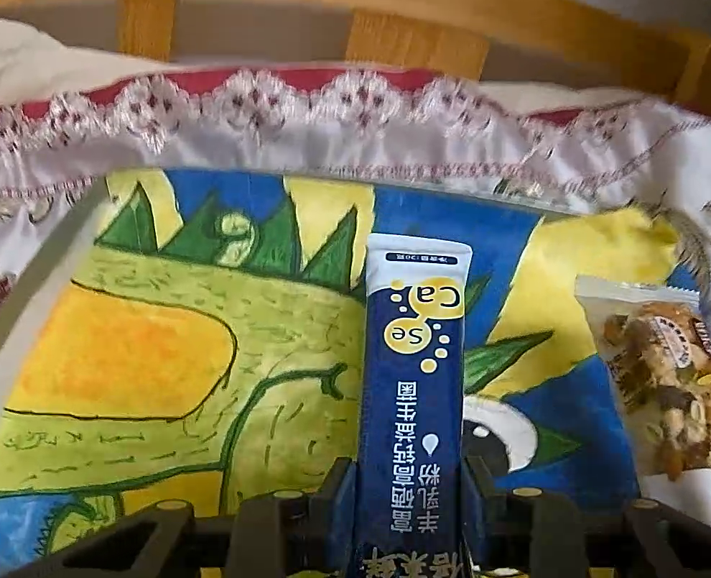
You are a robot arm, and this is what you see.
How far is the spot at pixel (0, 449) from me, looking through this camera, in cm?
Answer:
That's 20.3 cm.
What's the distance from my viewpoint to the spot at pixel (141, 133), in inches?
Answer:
Depth: 12.6 in.
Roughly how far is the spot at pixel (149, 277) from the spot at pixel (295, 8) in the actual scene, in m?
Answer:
I get 0.243 m.
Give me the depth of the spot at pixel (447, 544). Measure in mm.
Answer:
Estimated at 130 mm.
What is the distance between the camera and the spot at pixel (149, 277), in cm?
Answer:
Estimated at 28.4 cm.
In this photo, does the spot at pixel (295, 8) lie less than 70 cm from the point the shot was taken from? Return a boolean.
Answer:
true
